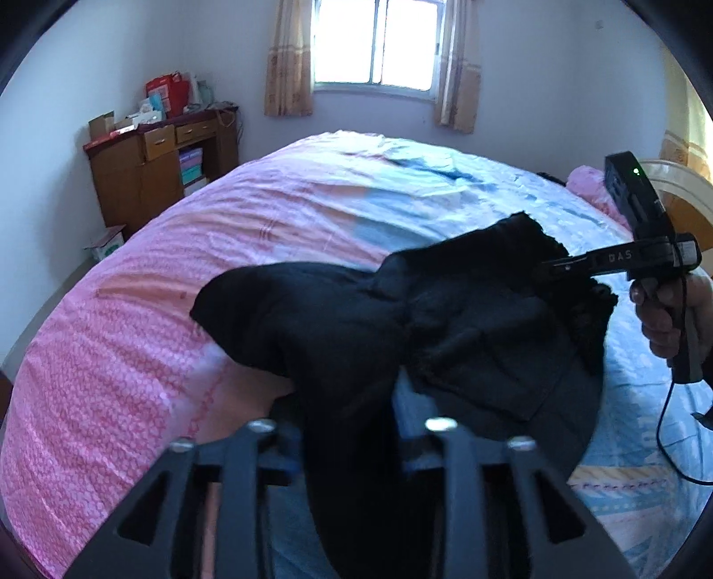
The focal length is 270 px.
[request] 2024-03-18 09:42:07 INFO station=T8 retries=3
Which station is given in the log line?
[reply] T8
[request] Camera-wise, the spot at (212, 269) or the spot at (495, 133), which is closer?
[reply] the spot at (212, 269)
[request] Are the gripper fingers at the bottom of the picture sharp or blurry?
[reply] Blurry
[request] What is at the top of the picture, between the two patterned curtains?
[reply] A window
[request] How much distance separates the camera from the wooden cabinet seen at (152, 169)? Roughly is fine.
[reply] about 1057 millimeters
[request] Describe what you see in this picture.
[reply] A black piece of clothing or cloth is lifted over a bed with a pink and blue patterned cover, with dark gripper fingers at the bottom edge. On the right, a hand holds a black device labelled DAS. Behind the bed are a window with patterned curtains and a brown wooden desk with things on top.
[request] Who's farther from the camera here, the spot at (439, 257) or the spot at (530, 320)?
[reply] the spot at (439, 257)
